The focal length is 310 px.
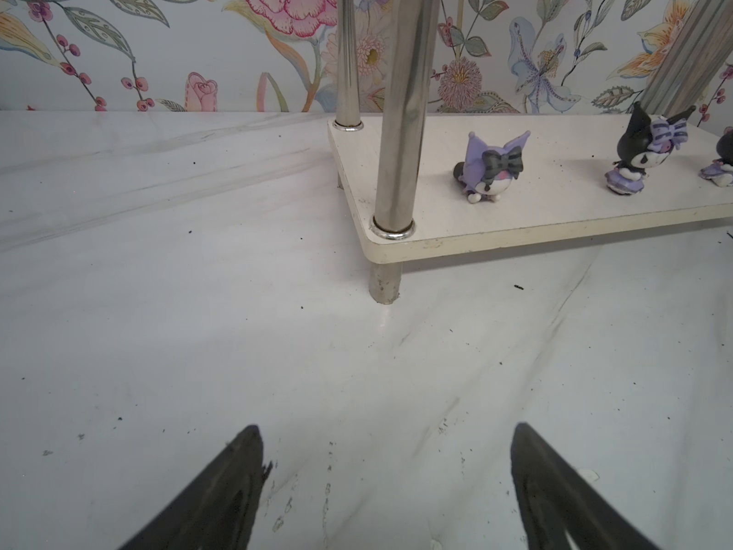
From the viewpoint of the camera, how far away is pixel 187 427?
18.1cm

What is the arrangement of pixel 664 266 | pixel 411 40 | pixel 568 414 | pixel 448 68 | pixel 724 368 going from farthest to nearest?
pixel 448 68 > pixel 664 266 > pixel 724 368 > pixel 568 414 > pixel 411 40

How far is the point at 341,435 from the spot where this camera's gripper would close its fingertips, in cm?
9.4

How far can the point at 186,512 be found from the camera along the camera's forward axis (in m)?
0.067

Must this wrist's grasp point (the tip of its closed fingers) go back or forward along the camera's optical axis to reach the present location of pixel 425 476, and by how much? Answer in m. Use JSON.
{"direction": "forward", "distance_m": 0.071}

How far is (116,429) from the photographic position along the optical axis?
0.180 m

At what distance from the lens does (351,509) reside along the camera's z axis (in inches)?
6.18

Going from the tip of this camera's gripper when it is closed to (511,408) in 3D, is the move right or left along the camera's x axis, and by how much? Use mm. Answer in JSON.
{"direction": "right", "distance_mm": 86}

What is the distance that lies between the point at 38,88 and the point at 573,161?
706mm

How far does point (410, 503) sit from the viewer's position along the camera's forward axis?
159 millimetres

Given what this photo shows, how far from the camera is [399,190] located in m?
0.178

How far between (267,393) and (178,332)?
7.9 centimetres

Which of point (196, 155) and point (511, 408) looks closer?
point (511, 408)

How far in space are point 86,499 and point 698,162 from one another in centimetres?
55.7

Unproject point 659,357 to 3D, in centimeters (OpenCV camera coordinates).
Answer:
(22.3, 5.9, 22.0)

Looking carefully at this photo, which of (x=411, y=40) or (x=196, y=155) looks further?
(x=196, y=155)

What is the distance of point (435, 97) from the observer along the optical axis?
0.576 meters

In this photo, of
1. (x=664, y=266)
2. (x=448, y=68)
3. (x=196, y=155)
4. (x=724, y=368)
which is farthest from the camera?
(x=448, y=68)

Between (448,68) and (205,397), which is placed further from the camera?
(448,68)

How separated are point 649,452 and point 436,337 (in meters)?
0.140

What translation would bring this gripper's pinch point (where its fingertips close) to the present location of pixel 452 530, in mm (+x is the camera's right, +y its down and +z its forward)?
(37, 69, 56)

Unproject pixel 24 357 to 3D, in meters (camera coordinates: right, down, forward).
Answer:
(-0.208, 0.047, 0.207)

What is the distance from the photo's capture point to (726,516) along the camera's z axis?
156 mm

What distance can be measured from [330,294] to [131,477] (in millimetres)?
145

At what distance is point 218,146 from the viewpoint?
406 mm

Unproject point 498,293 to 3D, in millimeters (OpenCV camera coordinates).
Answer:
(114, 14, 257)

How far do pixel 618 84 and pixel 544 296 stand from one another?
0.685 metres
